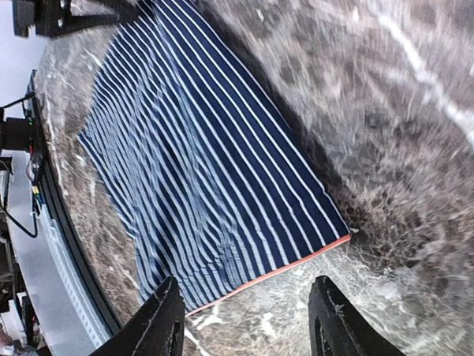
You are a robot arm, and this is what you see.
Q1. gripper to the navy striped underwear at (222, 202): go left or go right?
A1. left

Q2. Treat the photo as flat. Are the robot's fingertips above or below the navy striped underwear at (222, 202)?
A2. below

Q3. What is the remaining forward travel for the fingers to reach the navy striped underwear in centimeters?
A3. 7.1

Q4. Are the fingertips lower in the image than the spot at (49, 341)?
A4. no

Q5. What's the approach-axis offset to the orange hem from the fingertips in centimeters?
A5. 3.2

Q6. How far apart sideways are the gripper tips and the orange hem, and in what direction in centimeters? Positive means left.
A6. -4.8

